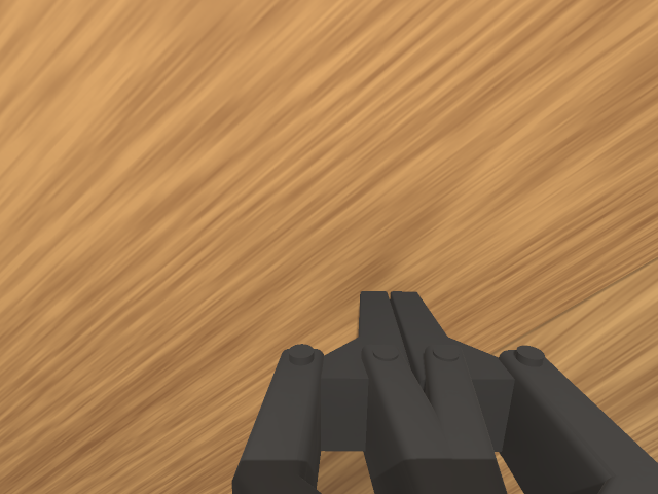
From where the picture was taken, pixel (465, 307) is about 115 mm away.
From where the picture was taken, pixel (642, 231) is about 109 mm away.
From where the picture was taken, pixel (590, 145) is about 92 mm away.
From where the picture was taken, pixel (615, 365) is about 146 mm away.
From where the picture was taken, pixel (610, 382) is about 152 mm away.
From where the picture was taken, pixel (348, 135) is about 83 mm away.
